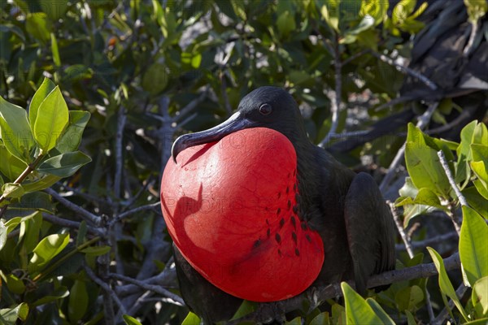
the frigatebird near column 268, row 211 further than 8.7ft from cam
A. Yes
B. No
B
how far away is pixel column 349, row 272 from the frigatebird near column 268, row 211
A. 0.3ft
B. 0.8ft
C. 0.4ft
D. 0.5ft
B
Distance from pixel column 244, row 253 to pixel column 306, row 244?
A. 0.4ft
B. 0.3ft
A
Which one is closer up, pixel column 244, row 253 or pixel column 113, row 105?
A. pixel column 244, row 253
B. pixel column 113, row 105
A
